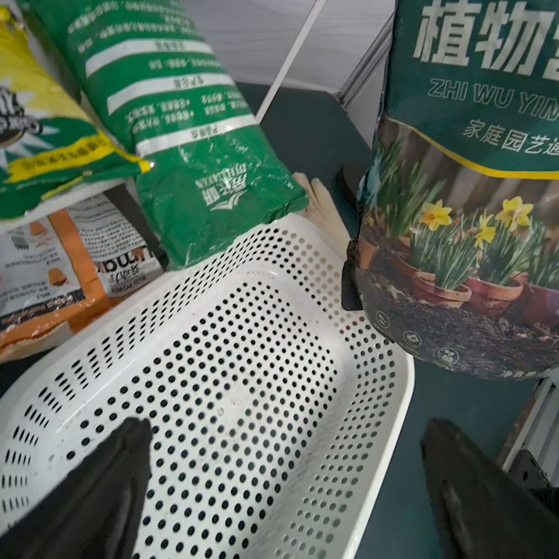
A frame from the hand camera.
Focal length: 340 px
If one sentence says the green bag located at (103, 11) is not left of centre and another says the green bag located at (103, 11) is not right of centre, which sentence is correct, the first or the second?

The second.

After a top-bottom mirror of this image, would the part of the green bag located at (103, 11) sit in the right or left half?

Left.

